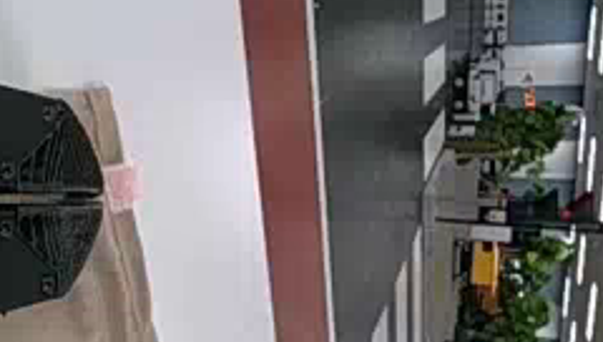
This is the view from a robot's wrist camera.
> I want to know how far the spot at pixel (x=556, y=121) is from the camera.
The distance between the lens and the spot at pixel (x=556, y=121) is 8.86 m.
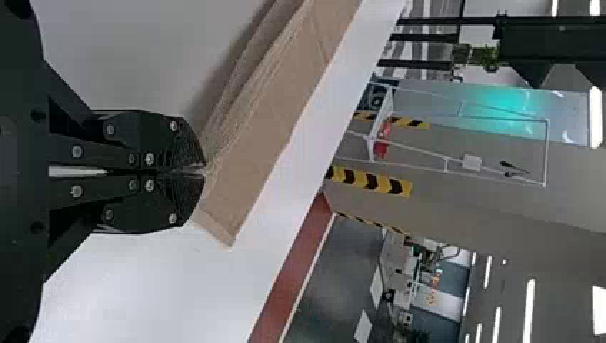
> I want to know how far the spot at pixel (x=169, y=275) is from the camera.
The distance between the lens and the spot at pixel (x=169, y=275) is 0.38 m.
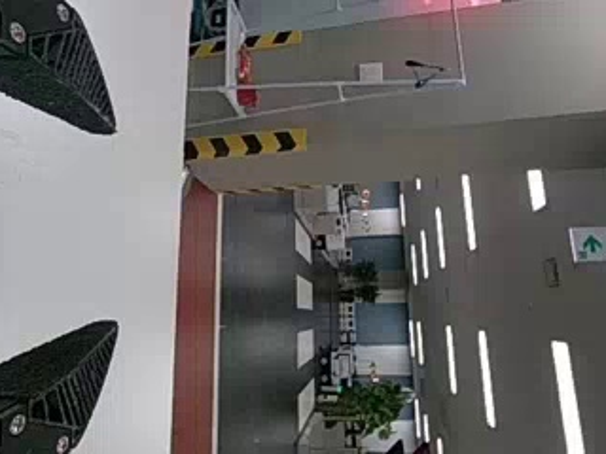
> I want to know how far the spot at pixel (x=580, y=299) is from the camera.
The distance between the lens and the spot at pixel (x=580, y=299) is 3.29 m.
